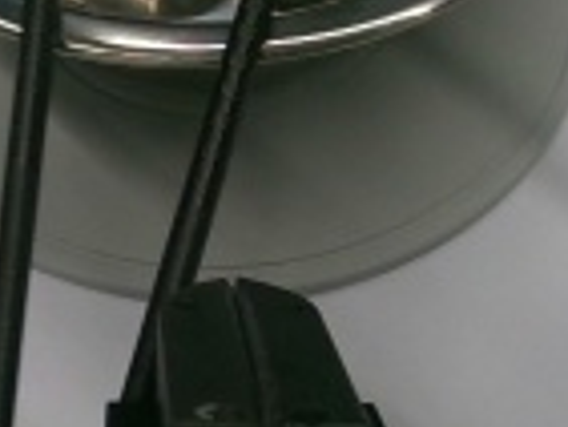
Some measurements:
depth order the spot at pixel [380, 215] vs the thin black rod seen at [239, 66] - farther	the spot at pixel [380, 215]
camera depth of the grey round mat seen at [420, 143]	17.9 centimeters
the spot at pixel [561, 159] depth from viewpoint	18.5 centimeters
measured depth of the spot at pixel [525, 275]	17.2 centimeters
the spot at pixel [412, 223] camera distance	17.1 centimeters
